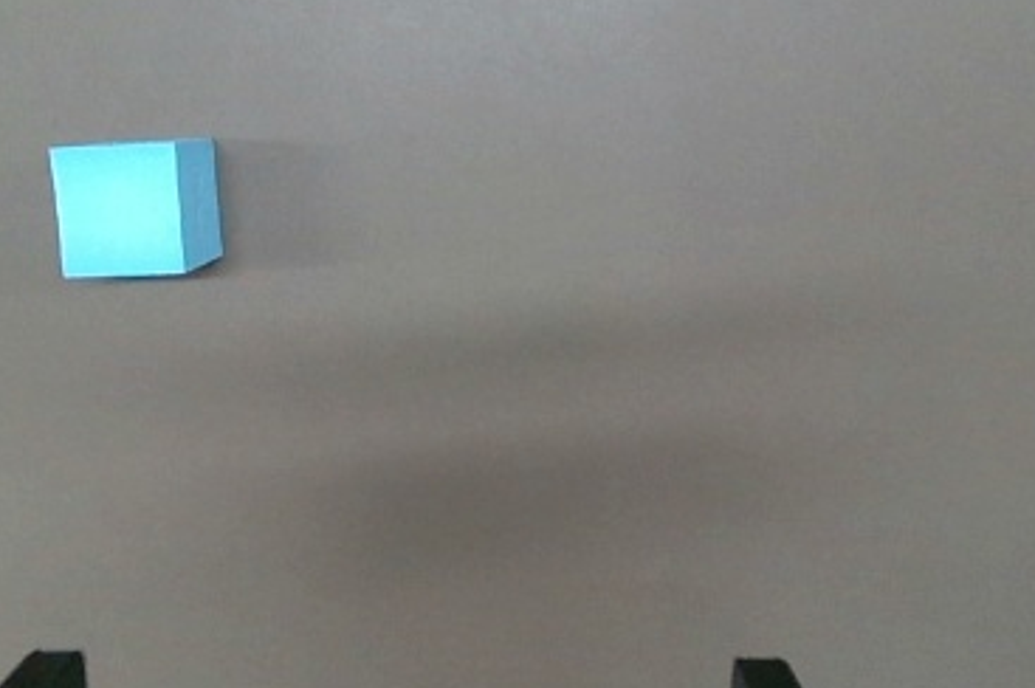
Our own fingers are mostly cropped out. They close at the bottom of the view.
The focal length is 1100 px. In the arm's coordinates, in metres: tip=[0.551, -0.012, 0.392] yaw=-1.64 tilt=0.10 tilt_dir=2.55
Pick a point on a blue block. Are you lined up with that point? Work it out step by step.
Blue block: pixel (139, 212)
Spot straight below the gripper: (503, 247)
Error right in the image ≈ -0.162 m
Error up in the image ≈ 0.029 m
Image right, in the arm's axes = (cos(yaw), sin(yaw)) = (cos(-1.64), sin(-1.64)) = (-0.069, -0.998)
Image up, in the arm's axes = (-sin(yaw), cos(yaw)) = (0.998, -0.069)
Move = error right · image right + error up · image up = -0.162 · (-0.069, -0.998) + 0.029 · (0.998, -0.069) = (0.040, 0.160) m
Target = tip + move = (0.551, -0.012) + (0.040, 0.160) = (0.591, 0.148) m
Length of the move = √(0.040² + 0.160²) = 0.165 m
Lined up (within 0.02 m)? 0.165 ≥ 0.02, so no
